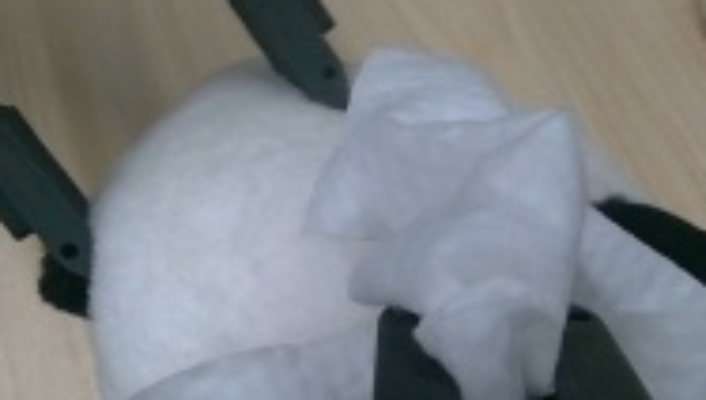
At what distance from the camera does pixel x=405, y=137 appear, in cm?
The distance between the lens and pixel x=405, y=137 is 12.0 cm.
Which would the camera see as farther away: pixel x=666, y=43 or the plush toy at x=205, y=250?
Looking at pixel x=666, y=43 and the plush toy at x=205, y=250, the one further back is pixel x=666, y=43.
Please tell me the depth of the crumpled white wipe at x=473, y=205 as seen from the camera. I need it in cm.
The crumpled white wipe at x=473, y=205 lies at roughly 9.6 cm from the camera.
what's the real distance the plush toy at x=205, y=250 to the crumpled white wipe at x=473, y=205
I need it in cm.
In the real scene, the plush toy at x=205, y=250 and the crumpled white wipe at x=473, y=205 are separated by 5.7 cm, point to point.
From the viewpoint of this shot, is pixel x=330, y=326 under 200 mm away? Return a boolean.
True
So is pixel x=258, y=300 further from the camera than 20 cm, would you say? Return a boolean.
False
